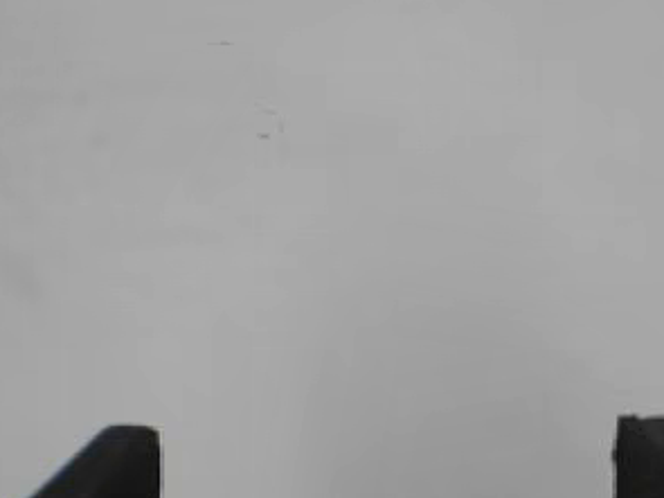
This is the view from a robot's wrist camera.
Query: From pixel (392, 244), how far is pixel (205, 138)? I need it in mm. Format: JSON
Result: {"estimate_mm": 96}
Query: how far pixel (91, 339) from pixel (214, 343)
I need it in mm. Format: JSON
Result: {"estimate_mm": 45}
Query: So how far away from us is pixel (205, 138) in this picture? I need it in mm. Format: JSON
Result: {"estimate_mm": 470}
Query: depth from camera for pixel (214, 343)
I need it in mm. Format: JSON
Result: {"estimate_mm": 404}
